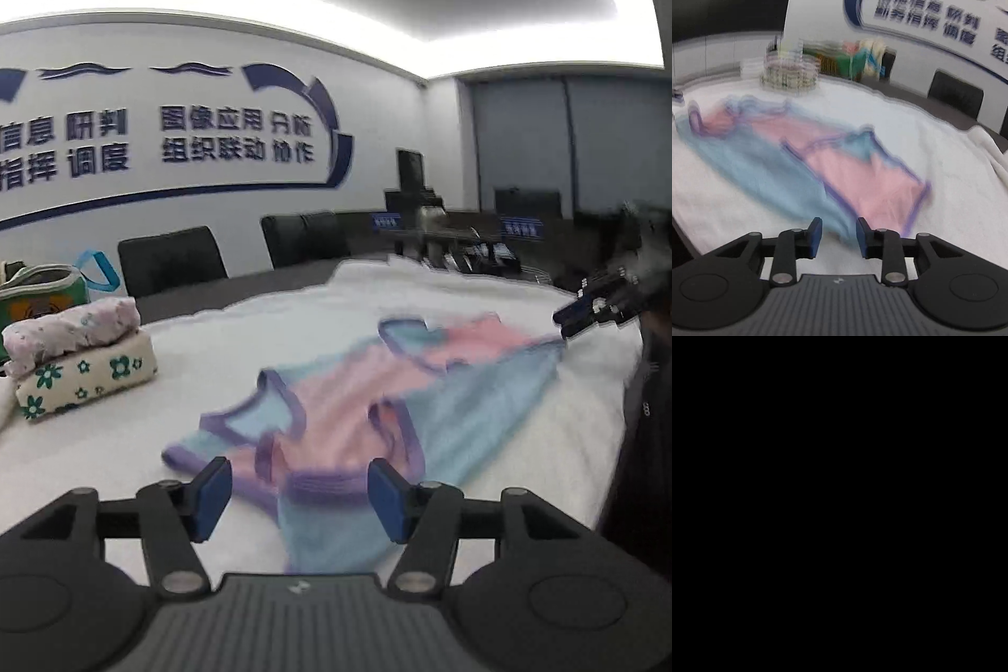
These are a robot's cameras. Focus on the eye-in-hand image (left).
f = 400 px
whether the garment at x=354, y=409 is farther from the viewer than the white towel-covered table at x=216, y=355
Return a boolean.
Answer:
False
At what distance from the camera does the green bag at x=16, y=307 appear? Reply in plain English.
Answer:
Somewhere near 51.8 centimetres.
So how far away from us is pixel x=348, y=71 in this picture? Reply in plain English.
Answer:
Estimated at 333.3 centimetres.
